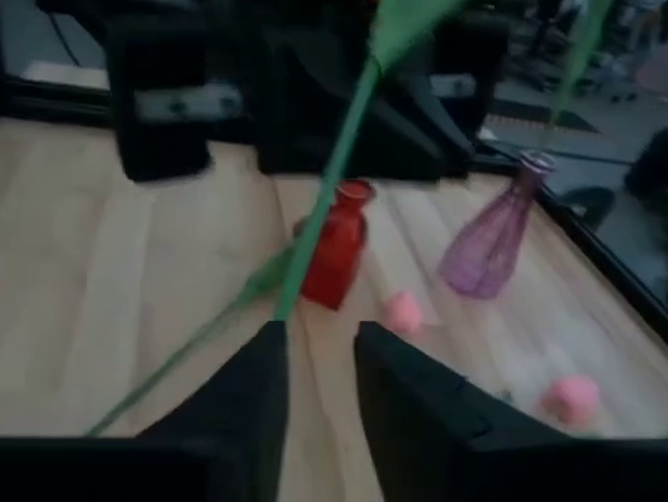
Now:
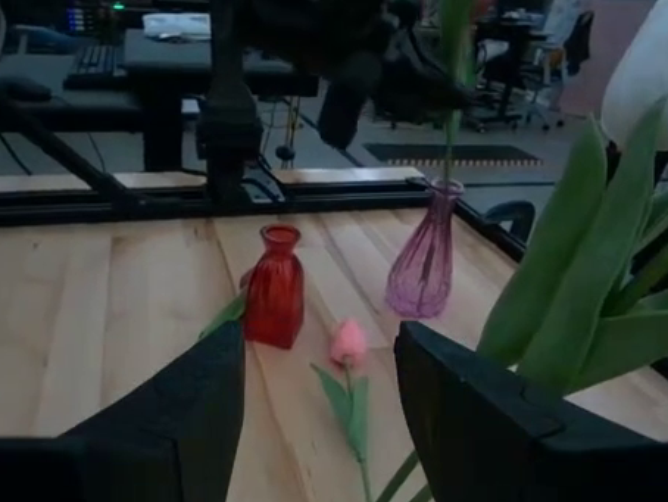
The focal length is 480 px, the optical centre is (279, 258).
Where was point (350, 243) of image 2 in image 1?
[411, 203]
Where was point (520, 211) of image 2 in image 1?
[596, 198]
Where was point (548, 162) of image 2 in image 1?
[608, 138]
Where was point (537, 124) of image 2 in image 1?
[607, 94]
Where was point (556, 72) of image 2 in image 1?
[645, 38]
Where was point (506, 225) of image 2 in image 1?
[580, 211]
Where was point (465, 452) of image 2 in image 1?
on the gripper
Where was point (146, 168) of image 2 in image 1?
hidden
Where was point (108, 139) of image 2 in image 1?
hidden
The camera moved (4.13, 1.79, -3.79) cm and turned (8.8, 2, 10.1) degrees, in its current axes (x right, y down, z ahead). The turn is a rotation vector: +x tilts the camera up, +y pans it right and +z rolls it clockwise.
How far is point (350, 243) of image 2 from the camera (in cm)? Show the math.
In image 1: (411, 203)
Lens distortion: small
Corrected for the turn = (411, 203) rotated by (-8.8, -2, -10.1) degrees = (387, 256)
Shift in x = 387 - 350 = 37 px
Pixels from centre = 387 - 279 = 108 px
Depth = (focal length * move right - pixels from centre * move ahead) / shift = (480 * 4.13 - 108 * (-3.79)) / 37 = (1982.4 - (-409.32)) / 37 = 2391.72 / 37 = 64.6 cm
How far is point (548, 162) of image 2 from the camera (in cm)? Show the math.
In image 1: (608, 138)
Lens distortion: small
Corrected for the turn = (608, 138) rotated by (-8.8, -2, -10.1) degrees = (555, 165)
Shift in x = 555 - 548 = 7 px, too small to triangulate
Estimated depth ~ 364.1 cm
